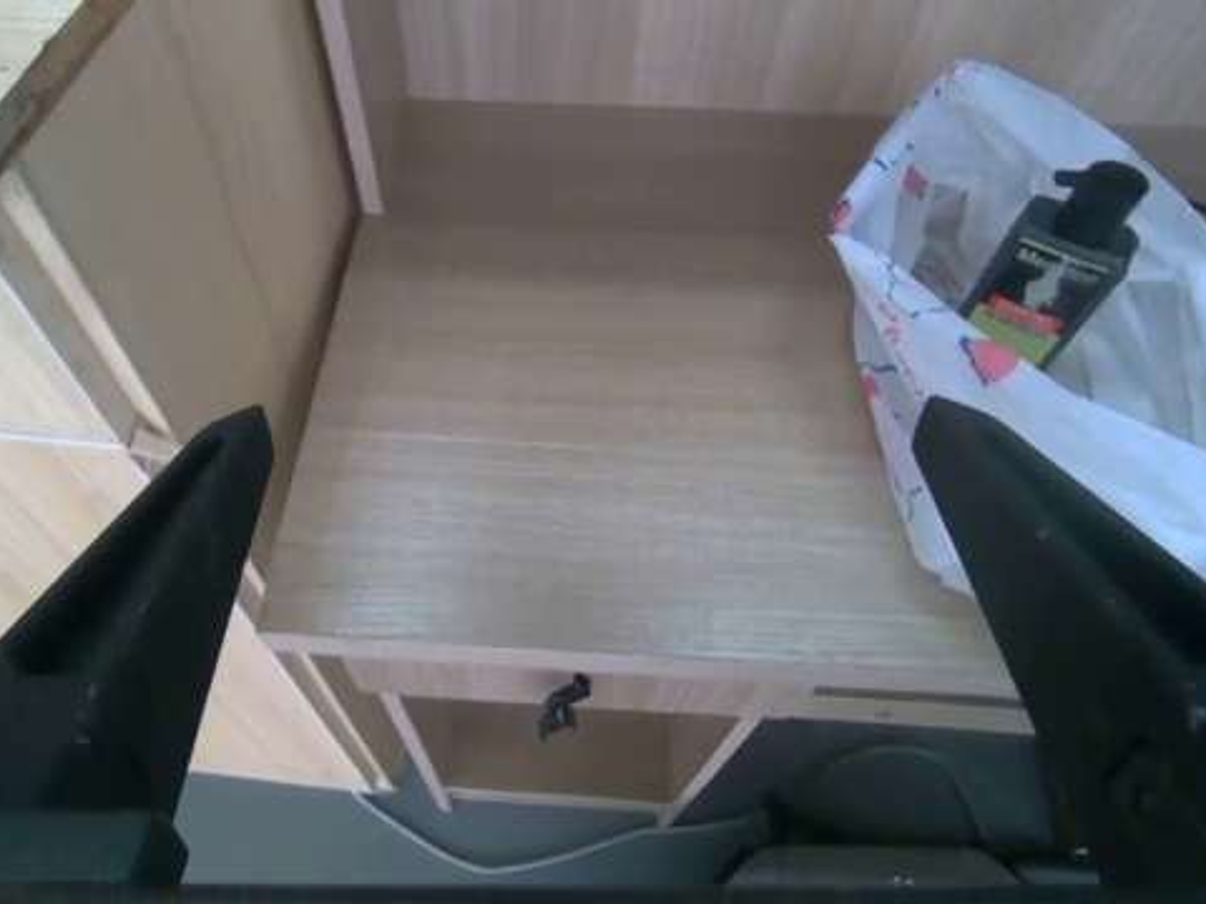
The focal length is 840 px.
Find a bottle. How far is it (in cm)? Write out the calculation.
Position in the image: (1056, 267)
Opposite edges: (1016, 219), (1112, 288)
Size in pixels = sqrt((1112 - 1016)**2 + (288 - 219)**2) = 118 px
True size ~ 6.3 cm
Distance = focal length * true size / size in pixels = 840 * 6.3 / 118 = 44.8 cm
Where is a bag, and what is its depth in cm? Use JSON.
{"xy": [1162, 365], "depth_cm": 49.1}
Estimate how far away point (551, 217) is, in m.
0.599
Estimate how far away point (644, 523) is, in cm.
46.1
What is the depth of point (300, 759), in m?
0.861
